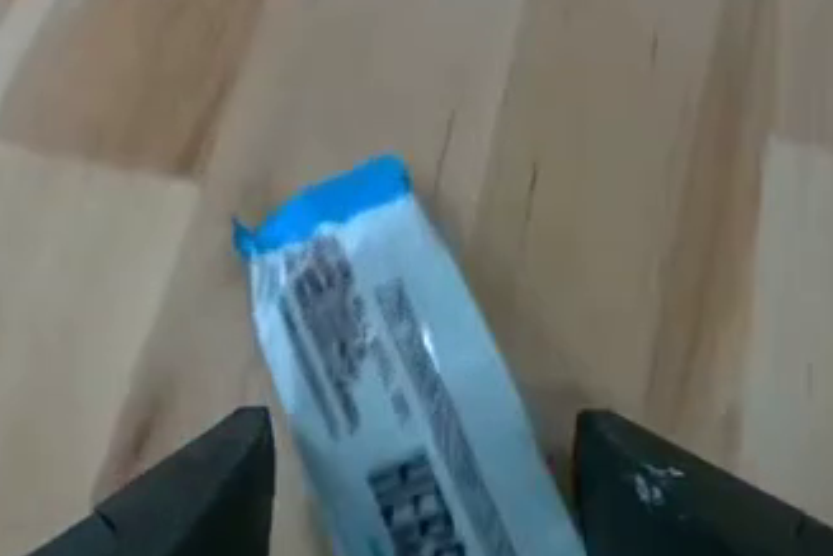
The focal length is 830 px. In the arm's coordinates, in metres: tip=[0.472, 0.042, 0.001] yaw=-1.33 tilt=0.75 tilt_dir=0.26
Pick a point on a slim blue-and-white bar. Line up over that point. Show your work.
Slim blue-and-white bar: pixel (405, 483)
Spot straight below the gripper: (434, 452)
Gap right in the picture ≈ -0.004 m
Gap up in the picture ≈ -0.005 m
Picture right, in the arm's axes = (cos(yaw), sin(yaw)) = (cos(-1.33), sin(-1.33)) = (0.238, -0.971)
Picture up, in the arm's axes = (-sin(yaw), cos(yaw)) = (0.971, 0.238)
Move = gap right * picture right + gap up * picture up = -0.004 * (0.238, -0.971) + (-0.005) * (0.971, 0.238) = (-0.006, 0.003) m
Goal = tip + move = (0.472, 0.042) + (-0.006, 0.003) = (0.466, 0.045) m
Distance to move = sqrt((-0.006)^2 + 0.003^2) = 0.007 m
Lined up already (within 0.02 m)? 0.007 < 0.02, so yes
